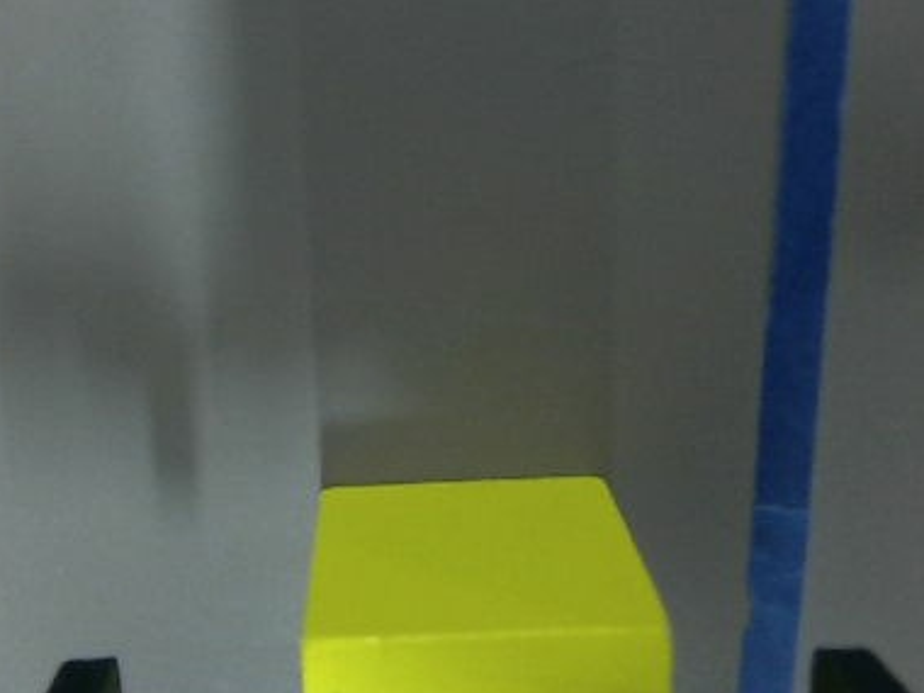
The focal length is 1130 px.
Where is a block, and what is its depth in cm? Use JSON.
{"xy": [487, 652], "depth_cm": 15.0}
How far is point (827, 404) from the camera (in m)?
0.192
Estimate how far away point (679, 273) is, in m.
0.187
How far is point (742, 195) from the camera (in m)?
0.184
